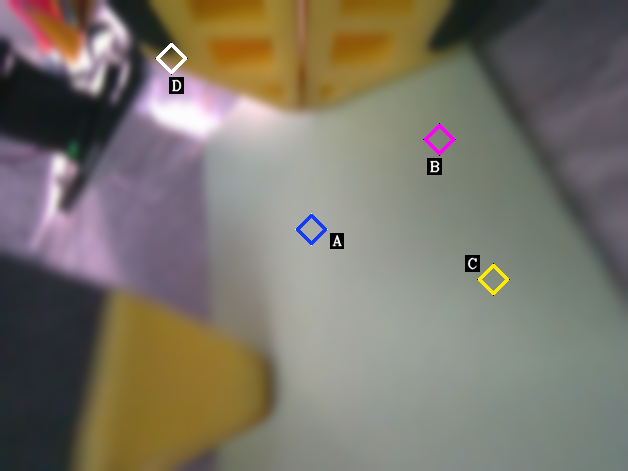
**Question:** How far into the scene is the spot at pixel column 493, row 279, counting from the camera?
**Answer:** 2.3 in

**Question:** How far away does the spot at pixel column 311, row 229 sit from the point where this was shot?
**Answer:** 3.7 in

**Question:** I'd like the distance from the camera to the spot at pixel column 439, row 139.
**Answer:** 2.8 in

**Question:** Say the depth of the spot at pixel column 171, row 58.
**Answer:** 2.6 in

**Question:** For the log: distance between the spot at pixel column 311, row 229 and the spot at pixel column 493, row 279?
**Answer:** 1.8 in

